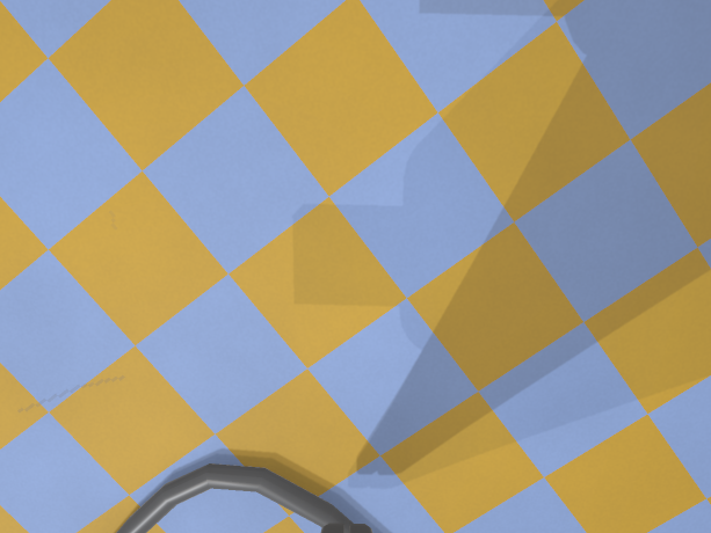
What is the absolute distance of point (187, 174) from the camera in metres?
0.105

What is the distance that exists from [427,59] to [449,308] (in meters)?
0.052

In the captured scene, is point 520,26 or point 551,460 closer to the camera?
point 520,26

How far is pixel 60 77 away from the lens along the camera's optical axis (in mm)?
101

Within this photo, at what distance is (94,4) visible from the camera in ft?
0.320

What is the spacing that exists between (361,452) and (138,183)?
0.078 metres

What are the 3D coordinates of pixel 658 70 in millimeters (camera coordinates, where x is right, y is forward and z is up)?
(59, 100, 39)

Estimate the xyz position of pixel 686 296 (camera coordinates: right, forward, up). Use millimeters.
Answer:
(71, 110, -6)

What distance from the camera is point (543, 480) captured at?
12.1cm

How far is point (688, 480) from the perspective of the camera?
0.120 metres

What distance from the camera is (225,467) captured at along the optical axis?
117 mm

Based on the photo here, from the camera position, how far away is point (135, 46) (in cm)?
9.9

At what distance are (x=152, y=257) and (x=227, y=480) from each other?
0.053 metres

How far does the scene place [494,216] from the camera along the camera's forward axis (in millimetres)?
107

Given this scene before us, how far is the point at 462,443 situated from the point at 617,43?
0.091 m

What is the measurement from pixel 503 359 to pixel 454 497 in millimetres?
37

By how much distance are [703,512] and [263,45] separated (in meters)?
0.146

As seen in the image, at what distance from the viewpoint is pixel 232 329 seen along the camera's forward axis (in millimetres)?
113

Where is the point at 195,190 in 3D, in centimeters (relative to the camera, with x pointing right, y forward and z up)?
(-3.4, 10.6, 1.6)
